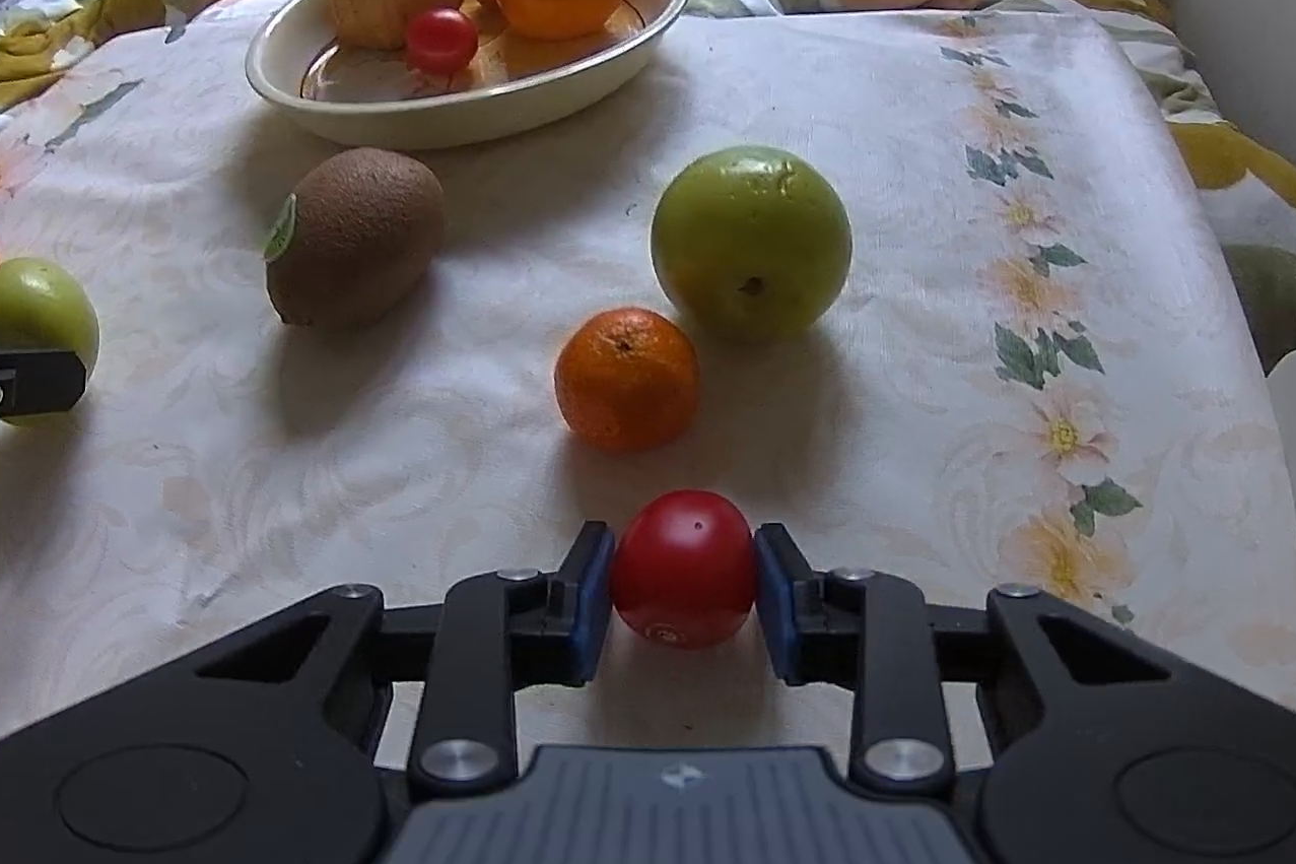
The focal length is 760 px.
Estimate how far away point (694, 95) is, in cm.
29.3
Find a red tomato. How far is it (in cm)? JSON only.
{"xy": [681, 573], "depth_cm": 12.3}
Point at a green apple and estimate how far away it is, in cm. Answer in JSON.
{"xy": [749, 229], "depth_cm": 18.2}
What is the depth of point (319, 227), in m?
0.189
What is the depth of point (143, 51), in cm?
36.6
